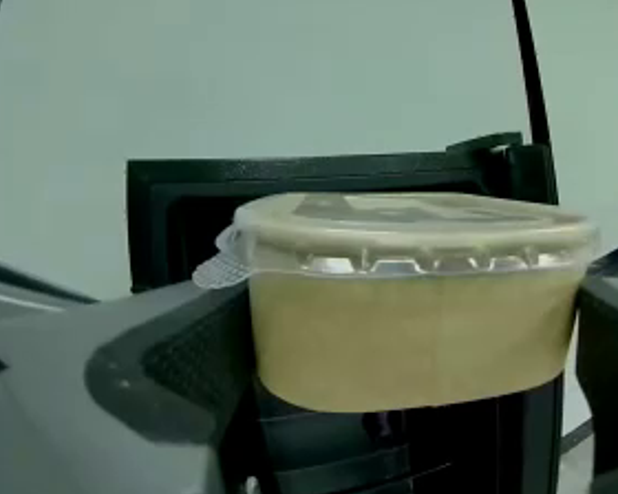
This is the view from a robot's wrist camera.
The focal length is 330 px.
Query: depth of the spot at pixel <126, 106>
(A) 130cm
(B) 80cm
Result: (B)
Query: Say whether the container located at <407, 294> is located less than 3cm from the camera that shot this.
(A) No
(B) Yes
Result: (A)
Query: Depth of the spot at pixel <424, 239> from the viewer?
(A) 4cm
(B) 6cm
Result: (B)
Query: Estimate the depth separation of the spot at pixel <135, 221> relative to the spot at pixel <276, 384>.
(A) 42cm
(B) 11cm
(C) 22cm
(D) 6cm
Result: (C)
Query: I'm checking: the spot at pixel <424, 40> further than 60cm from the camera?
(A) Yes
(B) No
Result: (A)
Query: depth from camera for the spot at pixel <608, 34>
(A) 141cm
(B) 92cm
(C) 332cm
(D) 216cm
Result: (B)
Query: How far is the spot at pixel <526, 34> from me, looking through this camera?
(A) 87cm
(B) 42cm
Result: (A)
